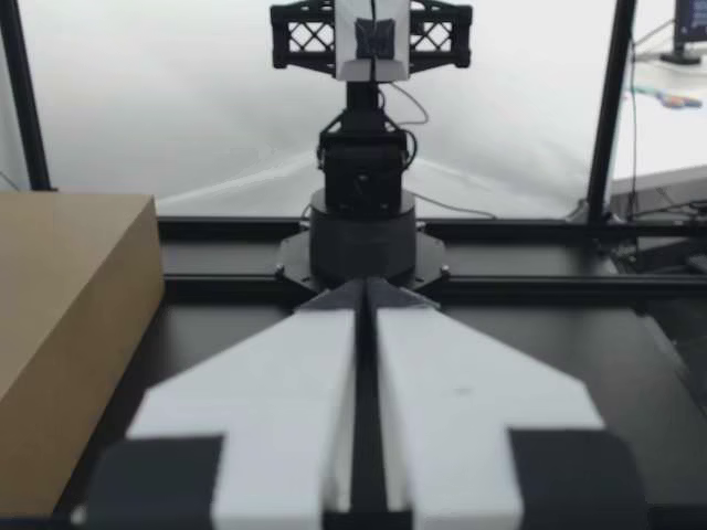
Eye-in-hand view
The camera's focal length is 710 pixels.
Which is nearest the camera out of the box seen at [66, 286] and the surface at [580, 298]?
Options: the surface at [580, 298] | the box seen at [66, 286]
the box seen at [66, 286]
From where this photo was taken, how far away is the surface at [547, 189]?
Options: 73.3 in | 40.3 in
40.3 in
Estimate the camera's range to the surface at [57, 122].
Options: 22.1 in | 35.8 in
35.8 in
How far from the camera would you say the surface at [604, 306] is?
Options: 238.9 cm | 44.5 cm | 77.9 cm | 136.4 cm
77.9 cm
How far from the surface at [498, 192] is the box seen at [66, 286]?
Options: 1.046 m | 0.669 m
0.669 m
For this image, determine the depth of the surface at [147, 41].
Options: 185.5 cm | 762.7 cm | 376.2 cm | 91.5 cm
91.5 cm
